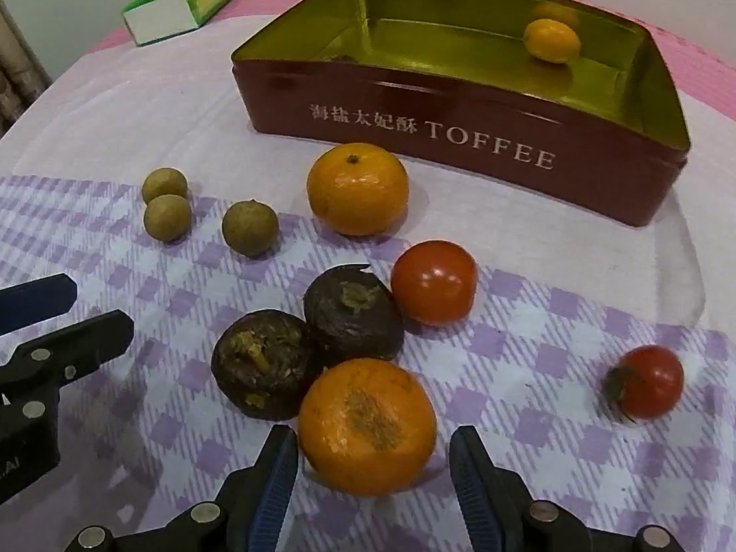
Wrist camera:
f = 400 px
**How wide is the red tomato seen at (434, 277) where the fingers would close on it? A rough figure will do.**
3 cm

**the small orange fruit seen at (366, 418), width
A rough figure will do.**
4 cm

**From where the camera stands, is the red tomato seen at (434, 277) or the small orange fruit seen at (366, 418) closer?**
The small orange fruit

